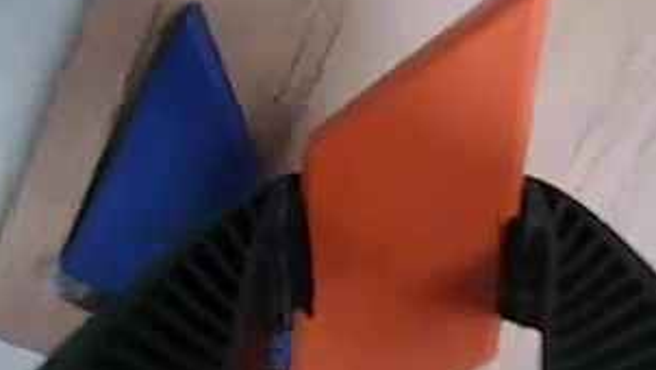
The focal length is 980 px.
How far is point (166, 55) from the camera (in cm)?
15.4
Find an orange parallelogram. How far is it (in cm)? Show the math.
Location: (411, 173)
Opposite edges: (304, 201), (502, 229)
Span in pixels = √((502 − 304)² + (229 − 201)²) = 200 px
True span ≈ 2.5 cm
Depth = focal length × true span / span in pixels = 980 × 2.5 / 200 = 12.2 cm
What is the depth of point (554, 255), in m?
0.112
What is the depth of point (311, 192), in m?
0.122
